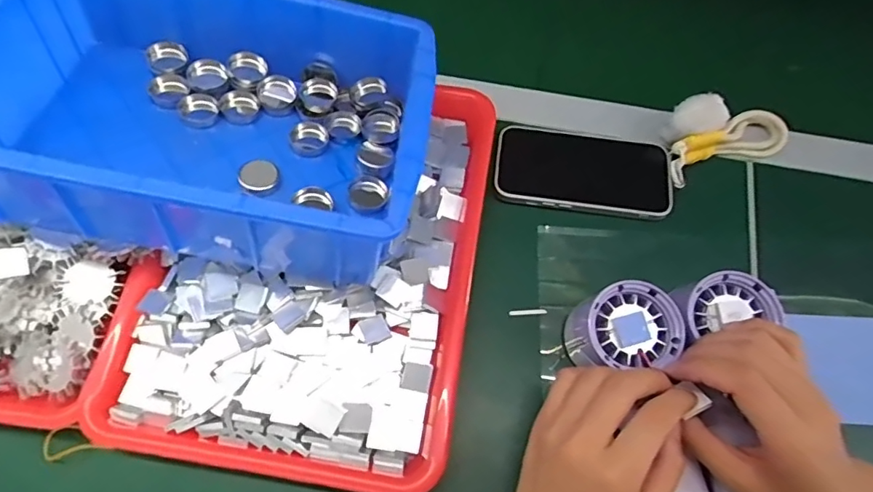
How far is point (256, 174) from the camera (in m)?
0.387
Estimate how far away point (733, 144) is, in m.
0.427
